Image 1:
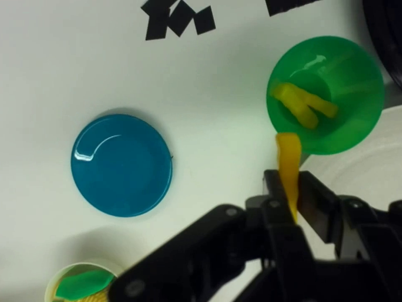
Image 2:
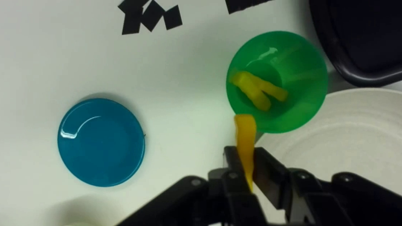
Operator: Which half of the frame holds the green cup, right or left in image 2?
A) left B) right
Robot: B
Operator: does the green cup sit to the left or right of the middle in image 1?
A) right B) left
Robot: A
